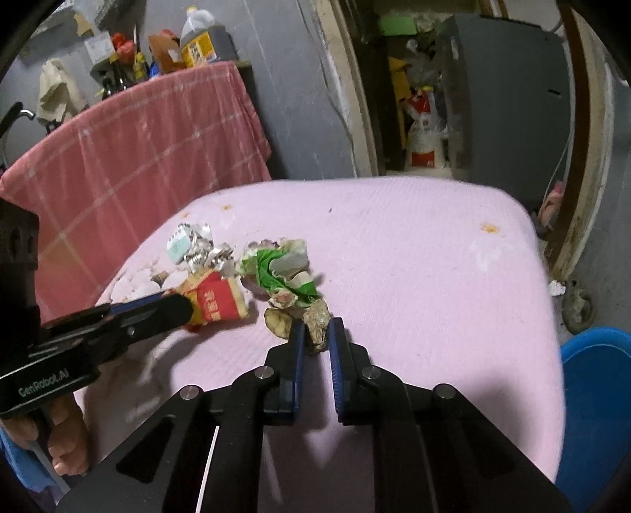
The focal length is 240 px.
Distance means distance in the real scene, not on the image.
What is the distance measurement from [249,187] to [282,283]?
22.5 cm

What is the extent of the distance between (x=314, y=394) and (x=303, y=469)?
3.7cm

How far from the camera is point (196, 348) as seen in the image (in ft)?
0.423

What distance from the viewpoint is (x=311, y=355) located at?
0.383 ft

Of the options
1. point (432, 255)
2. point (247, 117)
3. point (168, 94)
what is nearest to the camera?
point (432, 255)

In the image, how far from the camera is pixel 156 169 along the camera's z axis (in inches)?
12.87

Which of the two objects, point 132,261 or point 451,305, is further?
point 132,261

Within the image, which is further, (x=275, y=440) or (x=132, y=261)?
(x=132, y=261)

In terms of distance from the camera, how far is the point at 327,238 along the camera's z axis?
0.616 ft

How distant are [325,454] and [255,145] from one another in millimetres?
597

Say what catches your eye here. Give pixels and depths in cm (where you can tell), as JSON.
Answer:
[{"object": "blue bin", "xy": [596, 395]}, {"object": "wad", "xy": [282, 272], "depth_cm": 13.0}]

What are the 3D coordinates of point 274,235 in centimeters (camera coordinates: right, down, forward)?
(-3.4, -2.5, 21.3)

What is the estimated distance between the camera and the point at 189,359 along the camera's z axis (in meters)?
0.122

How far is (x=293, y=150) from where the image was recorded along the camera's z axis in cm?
62.8

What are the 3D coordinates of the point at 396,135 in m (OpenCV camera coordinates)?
(0.486, -0.740, 1.206)

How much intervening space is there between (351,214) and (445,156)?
4.644ft

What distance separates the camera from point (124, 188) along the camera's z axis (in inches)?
11.01

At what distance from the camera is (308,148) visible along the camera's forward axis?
1.997 ft
